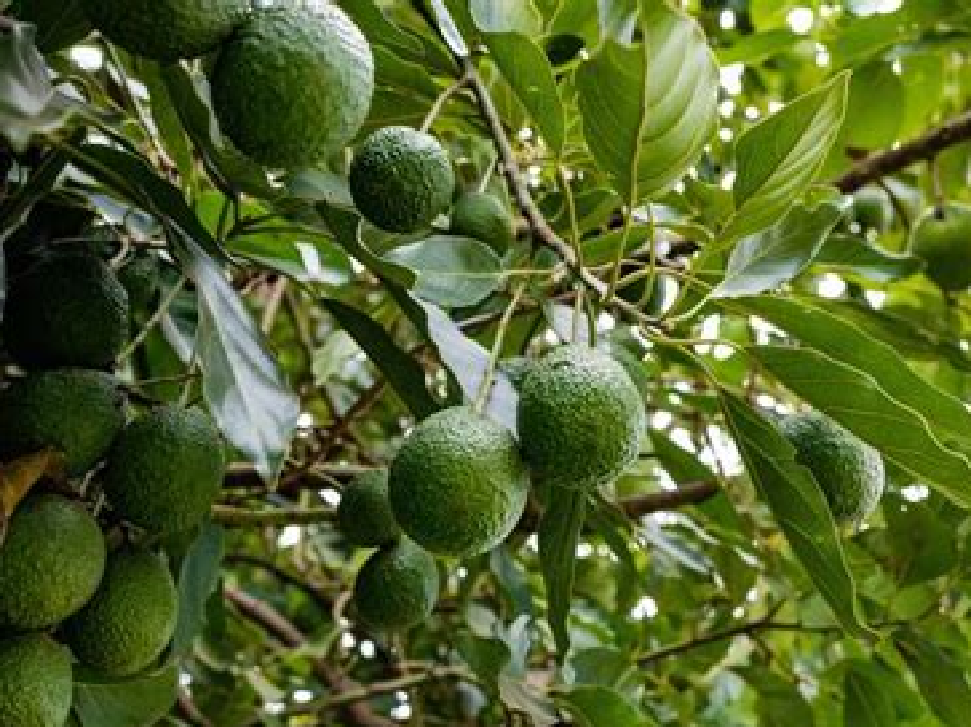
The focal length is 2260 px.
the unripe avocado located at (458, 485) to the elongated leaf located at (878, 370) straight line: 0.241 metres.
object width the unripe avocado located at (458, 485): 0.070 metres.
